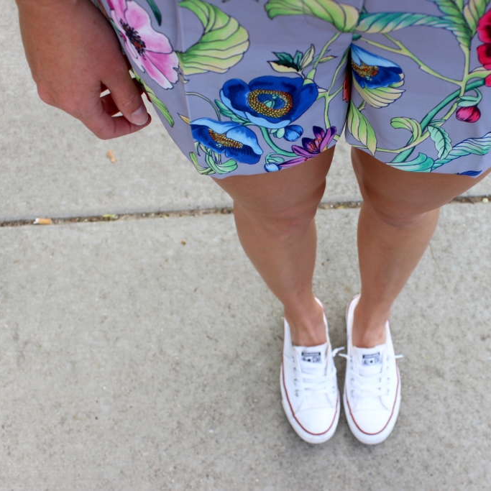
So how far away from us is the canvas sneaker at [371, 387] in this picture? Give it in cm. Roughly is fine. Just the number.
90

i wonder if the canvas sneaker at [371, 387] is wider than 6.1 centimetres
Yep

